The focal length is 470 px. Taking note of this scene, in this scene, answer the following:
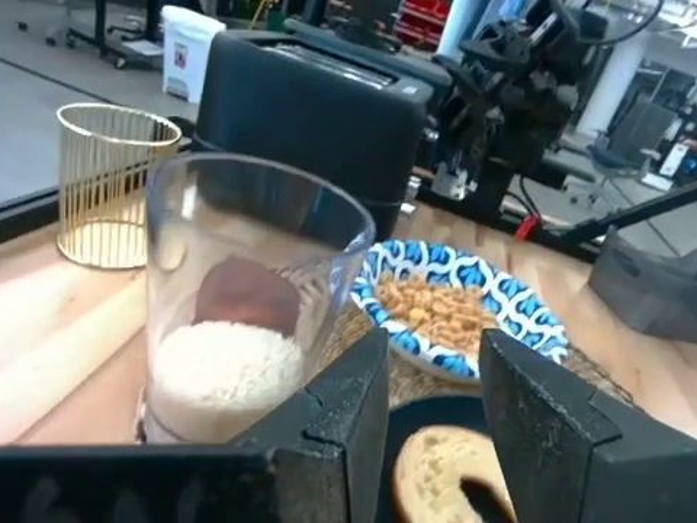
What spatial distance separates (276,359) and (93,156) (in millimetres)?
255

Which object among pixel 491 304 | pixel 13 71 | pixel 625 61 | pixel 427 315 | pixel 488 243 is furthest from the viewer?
pixel 625 61

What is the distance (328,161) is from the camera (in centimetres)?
46.2

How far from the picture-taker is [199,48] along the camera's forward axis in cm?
351.4

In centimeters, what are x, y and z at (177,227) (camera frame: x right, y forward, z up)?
(-5.8, 16.7, 1.2)

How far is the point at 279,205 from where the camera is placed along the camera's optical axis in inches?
8.92

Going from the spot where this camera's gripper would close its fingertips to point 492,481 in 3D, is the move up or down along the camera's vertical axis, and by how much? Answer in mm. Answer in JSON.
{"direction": "down", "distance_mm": 99}

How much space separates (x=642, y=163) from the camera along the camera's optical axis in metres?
4.054

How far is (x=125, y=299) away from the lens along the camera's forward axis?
34.6 centimetres

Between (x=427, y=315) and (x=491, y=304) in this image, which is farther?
(x=491, y=304)

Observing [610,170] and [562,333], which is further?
[610,170]

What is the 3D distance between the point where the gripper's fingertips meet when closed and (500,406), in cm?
2.4

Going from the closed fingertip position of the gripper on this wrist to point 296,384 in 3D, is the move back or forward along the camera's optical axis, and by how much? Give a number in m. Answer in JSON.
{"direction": "forward", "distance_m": 0.107}

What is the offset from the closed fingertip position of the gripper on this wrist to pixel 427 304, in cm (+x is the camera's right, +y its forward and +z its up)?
(4.6, 28.2, -1.6)

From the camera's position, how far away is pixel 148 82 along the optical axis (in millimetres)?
3815

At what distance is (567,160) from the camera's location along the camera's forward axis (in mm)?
1014

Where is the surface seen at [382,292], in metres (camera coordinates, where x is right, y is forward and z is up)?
(0.029, 0.388, -0.026)

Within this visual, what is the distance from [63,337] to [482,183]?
1.806 ft

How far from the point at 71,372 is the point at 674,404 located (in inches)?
19.02

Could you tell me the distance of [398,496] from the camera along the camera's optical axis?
0.223 meters

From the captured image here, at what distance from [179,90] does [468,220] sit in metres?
3.553

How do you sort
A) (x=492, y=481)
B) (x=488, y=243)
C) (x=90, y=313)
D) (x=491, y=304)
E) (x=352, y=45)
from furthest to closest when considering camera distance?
(x=352, y=45) > (x=488, y=243) > (x=491, y=304) > (x=90, y=313) > (x=492, y=481)

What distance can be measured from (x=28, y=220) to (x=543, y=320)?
16.39 inches

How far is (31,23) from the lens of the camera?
415.7 cm

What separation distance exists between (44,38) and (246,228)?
4755 millimetres

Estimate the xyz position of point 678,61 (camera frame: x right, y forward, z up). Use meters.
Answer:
(2.839, 3.774, 1.723)

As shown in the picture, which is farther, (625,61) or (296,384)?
(625,61)
